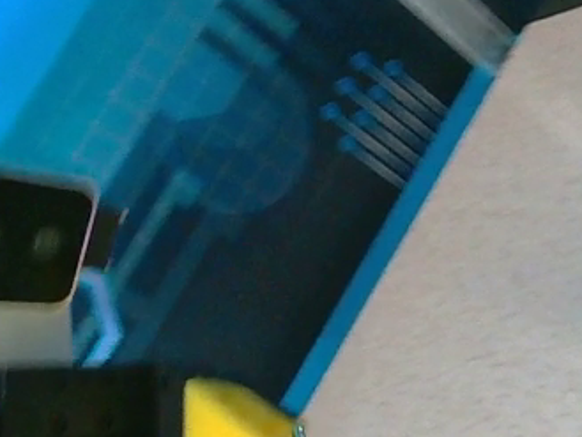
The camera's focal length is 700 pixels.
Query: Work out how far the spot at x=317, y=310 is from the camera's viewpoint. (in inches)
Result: Roughly 33.3 inches
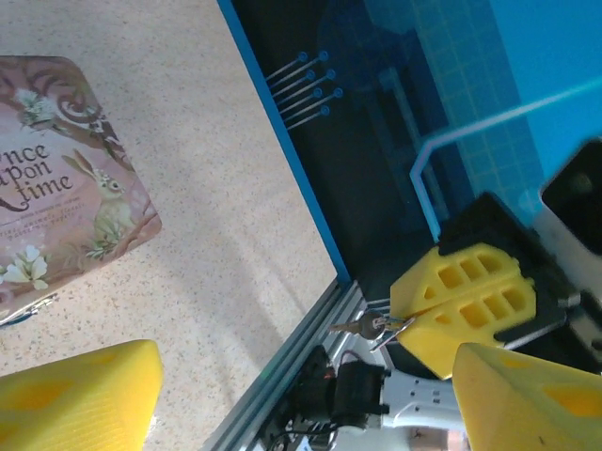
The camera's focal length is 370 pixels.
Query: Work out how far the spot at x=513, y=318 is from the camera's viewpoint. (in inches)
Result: Roughly 6.1 inches
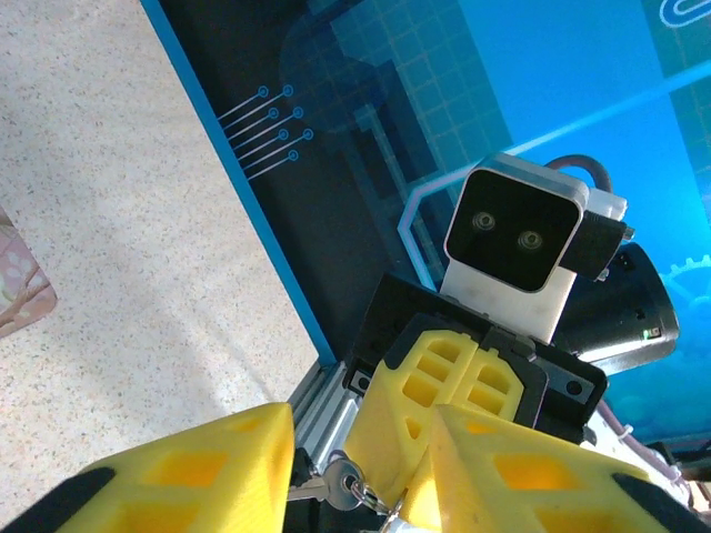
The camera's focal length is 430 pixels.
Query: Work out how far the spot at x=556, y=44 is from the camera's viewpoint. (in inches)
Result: Roughly 22.2 inches
